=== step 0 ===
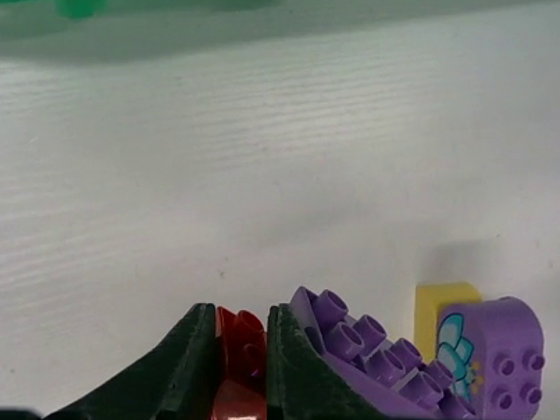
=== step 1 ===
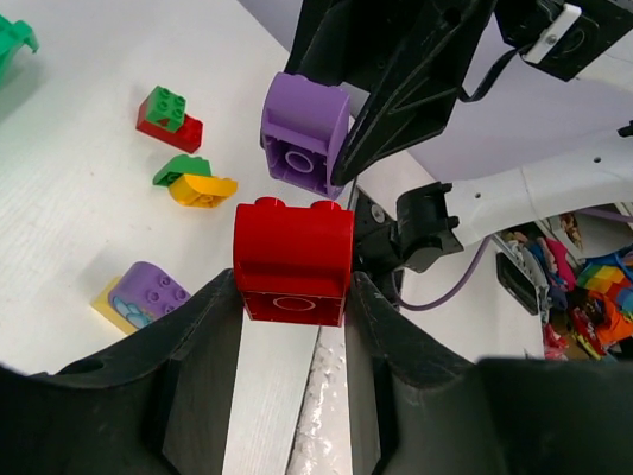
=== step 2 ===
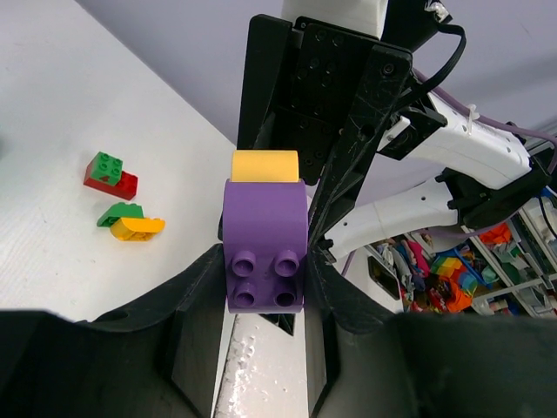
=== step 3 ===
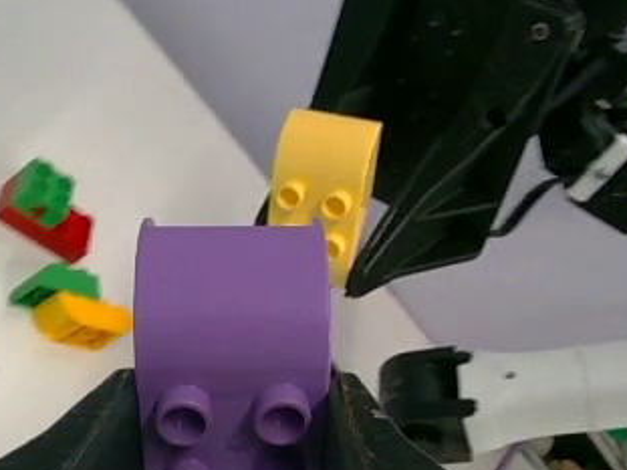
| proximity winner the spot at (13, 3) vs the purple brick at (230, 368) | the purple brick at (230, 368) |
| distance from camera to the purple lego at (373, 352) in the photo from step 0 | 148 mm |
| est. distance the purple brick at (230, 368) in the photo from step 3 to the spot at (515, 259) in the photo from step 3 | 793 mm |
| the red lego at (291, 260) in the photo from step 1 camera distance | 122 mm |
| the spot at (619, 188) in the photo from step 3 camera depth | 406 mm |
